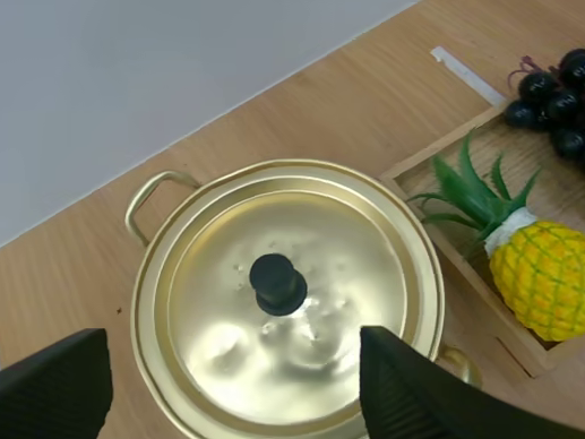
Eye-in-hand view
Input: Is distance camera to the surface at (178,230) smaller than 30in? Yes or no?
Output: Yes
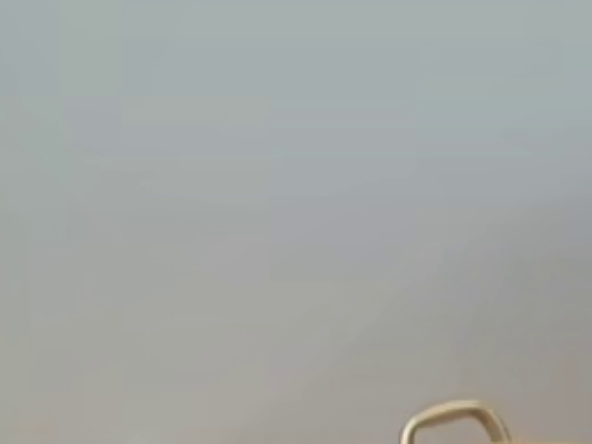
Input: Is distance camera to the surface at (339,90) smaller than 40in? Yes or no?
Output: Yes
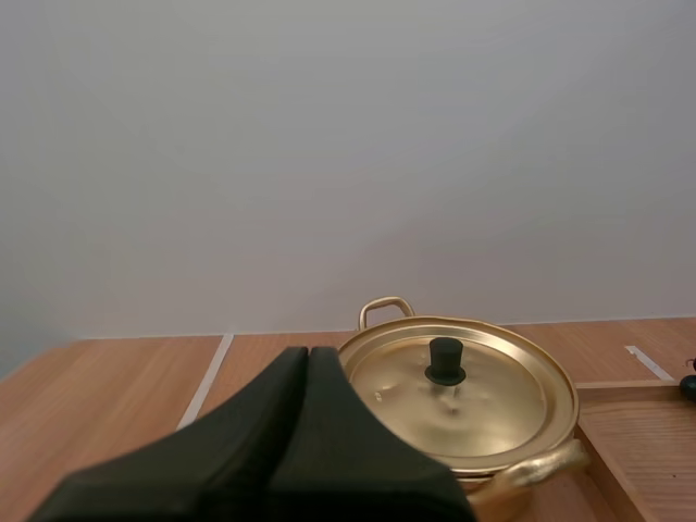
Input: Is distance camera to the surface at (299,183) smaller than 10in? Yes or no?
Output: No
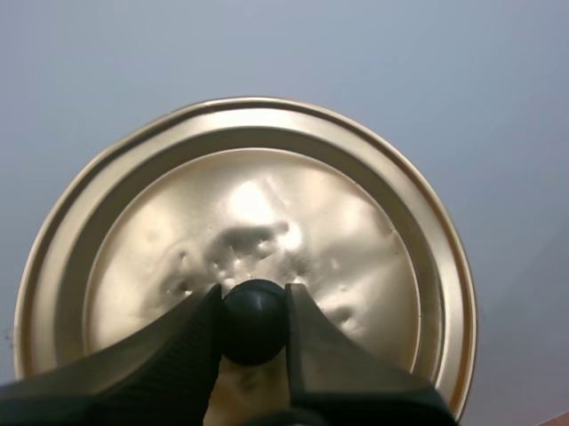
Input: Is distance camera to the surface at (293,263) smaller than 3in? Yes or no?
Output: No
